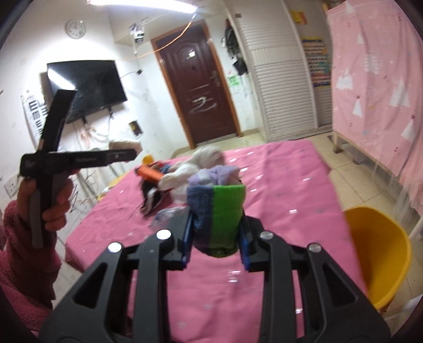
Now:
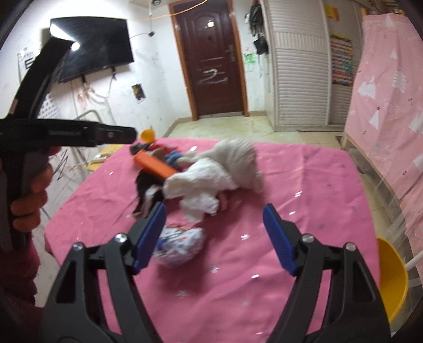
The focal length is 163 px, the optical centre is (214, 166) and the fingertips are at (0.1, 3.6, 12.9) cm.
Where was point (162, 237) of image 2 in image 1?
[157, 214]
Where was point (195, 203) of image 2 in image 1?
[180, 190]
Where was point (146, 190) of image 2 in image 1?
[148, 191]
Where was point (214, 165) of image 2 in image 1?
[192, 165]
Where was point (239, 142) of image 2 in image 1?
[209, 148]
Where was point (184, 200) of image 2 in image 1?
[173, 190]
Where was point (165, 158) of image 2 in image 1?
[160, 170]
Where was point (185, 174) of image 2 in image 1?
[172, 173]
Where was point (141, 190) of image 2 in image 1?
[145, 193]
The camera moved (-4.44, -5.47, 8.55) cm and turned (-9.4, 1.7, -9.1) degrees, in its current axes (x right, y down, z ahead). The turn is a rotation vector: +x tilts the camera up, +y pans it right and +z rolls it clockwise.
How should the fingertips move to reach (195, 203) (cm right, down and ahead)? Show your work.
Same point in image 1: (180, 190)
Lens distortion: small
With the camera's turn undone = (180, 190) rotated by (9.4, -1.7, 9.1) degrees = (174, 157)
Shift in y = 157 - 203 = -46 px
Pixels from centre = 157 - 166 = -9 px
Depth = (focal length * move down - pixels from centre * move ahead) / shift = (163 * (-5.47) - (-9) * 8.55) / (-46) = (-891.61 - (-76.95)) / (-46) = -814.66 / (-46) = 17.7 cm
Right of the camera ~ -2.1 cm
Down from the camera ~ 4.2 cm
From the fingertips = (right, down, depth) - fingertips = (-2.1, 4.2, 17.7) - (0.1, 3.6, 12.9) = (-2.2, 0.6, 4.8) cm
Would the fingertips close on that exact spot? no
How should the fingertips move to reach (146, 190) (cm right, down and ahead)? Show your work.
Same point in image 1: (148, 191)
Lens distortion: small
With the camera's turn undone = (148, 191) rotated by (9.4, -1.7, 9.1) degrees = (142, 153)
Shift in y = 153 - 190 = -37 px
Pixels from centre = 153 - 166 = -13 px
Depth = (focal length * move down - pixels from centre * move ahead) / shift = (163 * (-5.47) - (-13) * 8.55) / (-37) = (-891.61 - (-111.15)) / (-37) = -780.46 / (-37) = 21.1 cm
Right of the camera ~ -9.5 cm
Down from the camera ~ 3.4 cm
From the fingertips = (right, down, depth) - fingertips = (-9.5, 3.4, 21.1) - (0.1, 3.6, 12.9) = (-9.6, -0.2, 8.2) cm
Would the fingertips close on that exact spot? no
